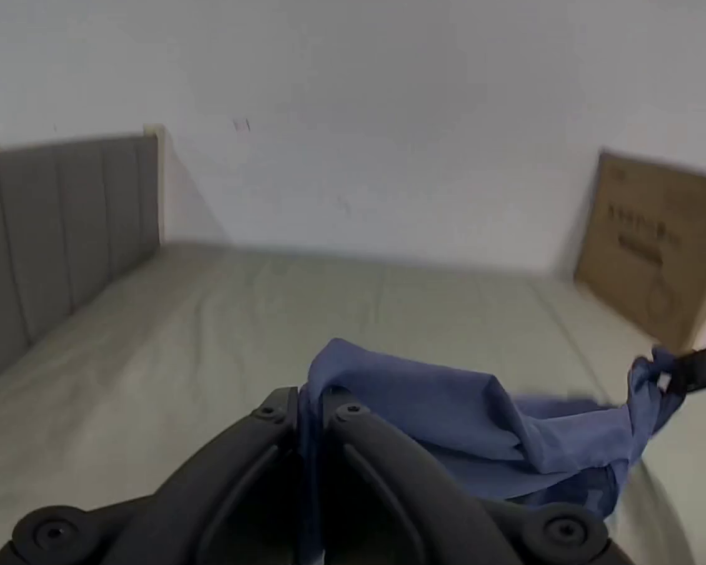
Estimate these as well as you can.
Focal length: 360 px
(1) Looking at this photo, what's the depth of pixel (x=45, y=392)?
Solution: around 14.9 inches
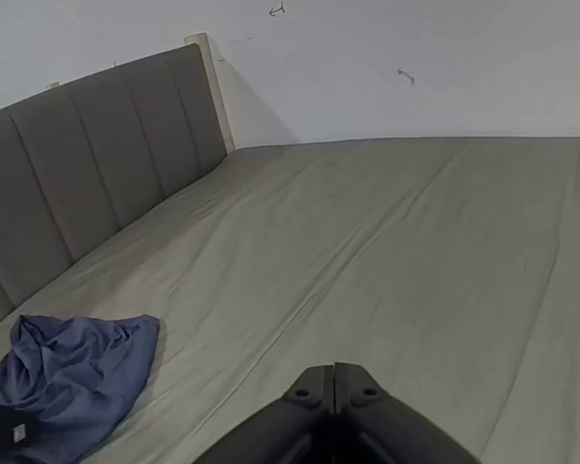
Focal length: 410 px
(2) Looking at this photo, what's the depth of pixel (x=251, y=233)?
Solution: around 29.2 inches
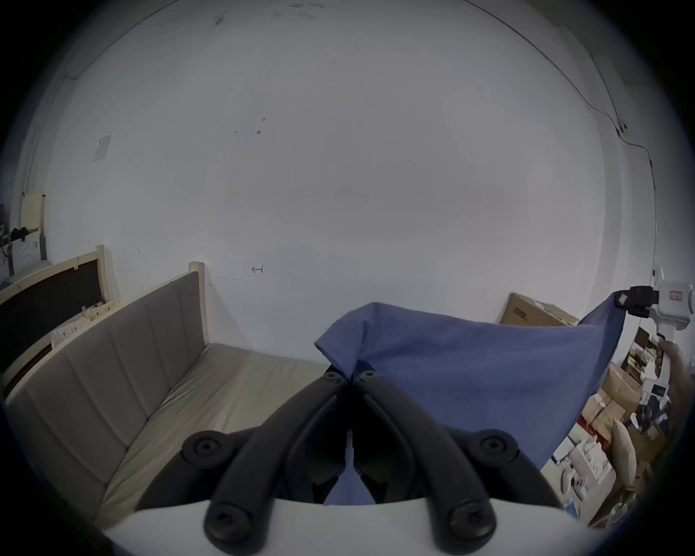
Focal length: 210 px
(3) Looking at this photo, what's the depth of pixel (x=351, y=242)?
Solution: around 30.4 inches
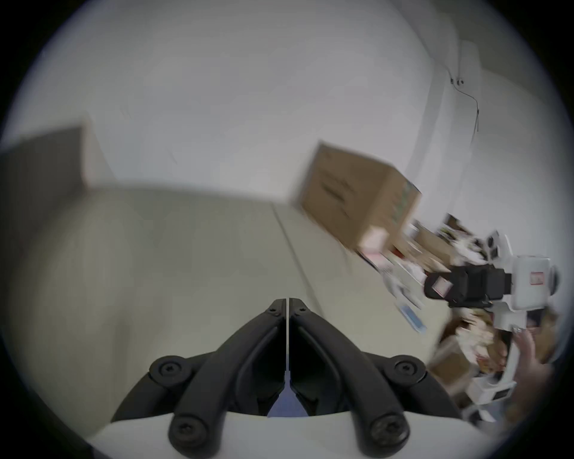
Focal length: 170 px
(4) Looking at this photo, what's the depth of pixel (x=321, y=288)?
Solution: around 22.5 inches
